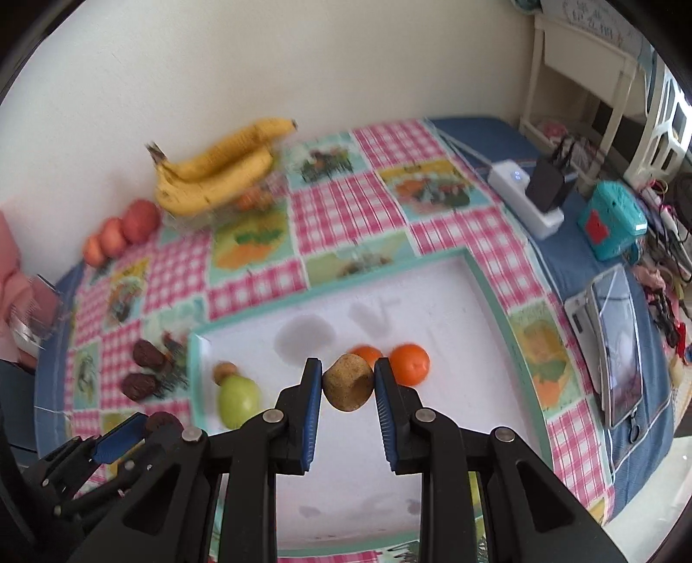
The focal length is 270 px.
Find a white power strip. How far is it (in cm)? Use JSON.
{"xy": [508, 179], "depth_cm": 26.7}
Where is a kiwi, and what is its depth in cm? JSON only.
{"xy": [349, 380], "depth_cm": 11.0}
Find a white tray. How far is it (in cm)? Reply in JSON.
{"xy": [438, 303], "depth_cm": 23.9}
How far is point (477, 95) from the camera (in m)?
0.348
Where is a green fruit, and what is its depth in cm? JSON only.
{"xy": [238, 396], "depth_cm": 19.5}
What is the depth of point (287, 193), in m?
0.344
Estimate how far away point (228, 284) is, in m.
0.282
